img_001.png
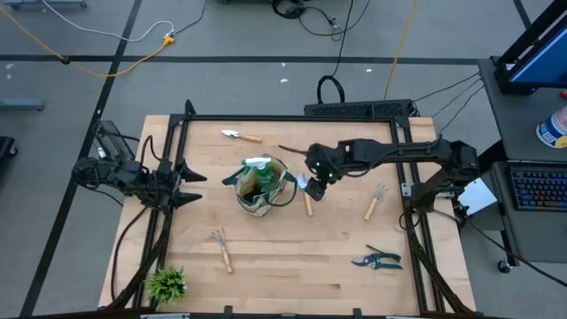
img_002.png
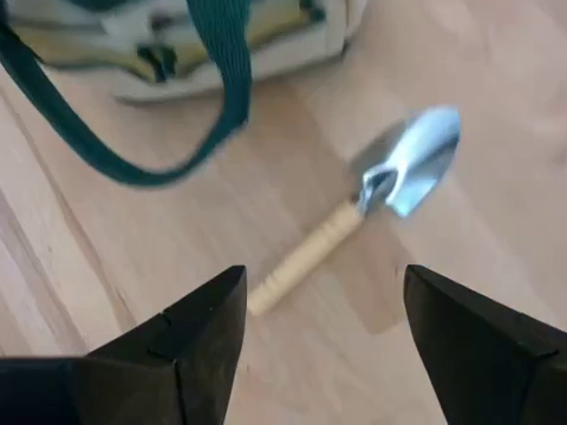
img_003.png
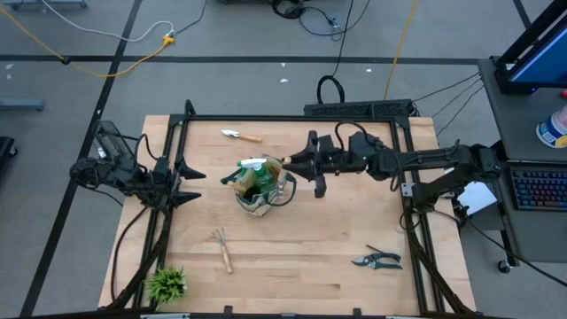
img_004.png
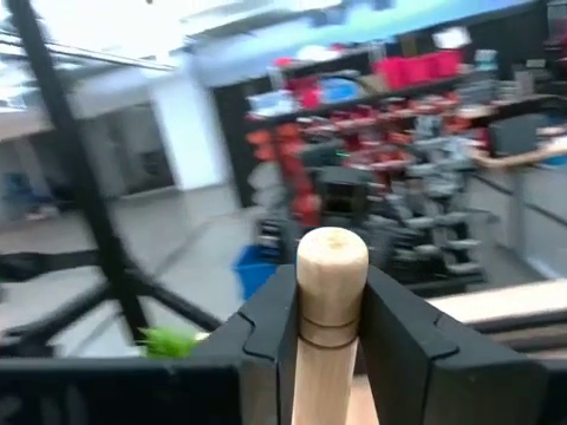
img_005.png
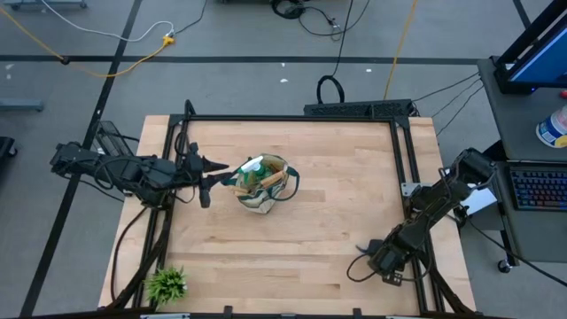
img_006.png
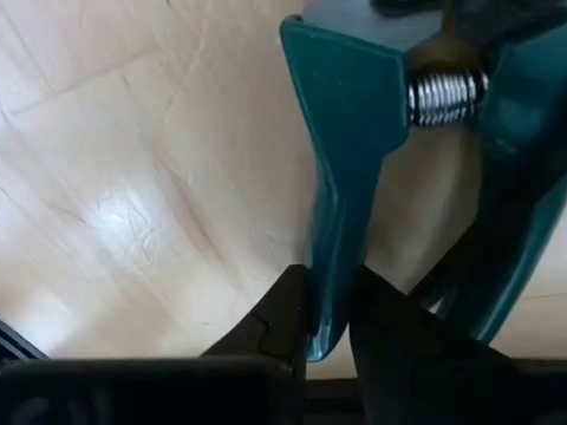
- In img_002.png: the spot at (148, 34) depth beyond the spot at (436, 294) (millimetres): 66
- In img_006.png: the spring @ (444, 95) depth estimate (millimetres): 65
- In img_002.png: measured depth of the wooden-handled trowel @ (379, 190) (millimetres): 230
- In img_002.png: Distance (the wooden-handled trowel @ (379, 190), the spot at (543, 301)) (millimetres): 112
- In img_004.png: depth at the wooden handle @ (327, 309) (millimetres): 90
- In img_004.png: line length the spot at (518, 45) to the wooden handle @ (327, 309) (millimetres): 5140
